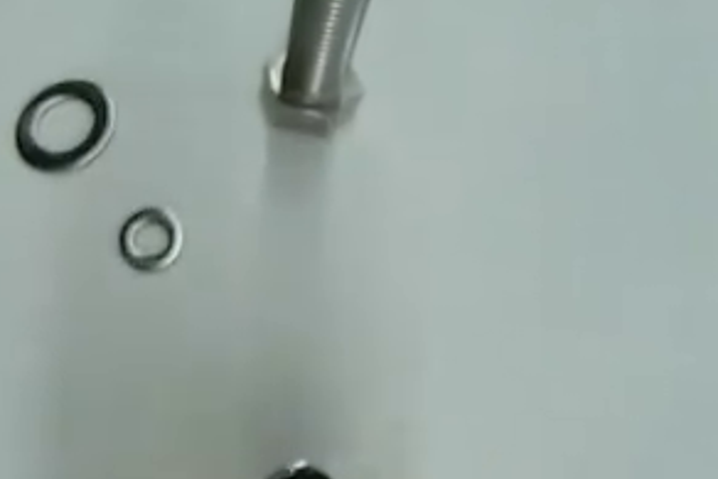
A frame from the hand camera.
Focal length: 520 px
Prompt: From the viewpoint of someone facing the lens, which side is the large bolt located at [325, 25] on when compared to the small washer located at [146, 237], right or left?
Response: left

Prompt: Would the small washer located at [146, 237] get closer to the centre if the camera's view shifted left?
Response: yes

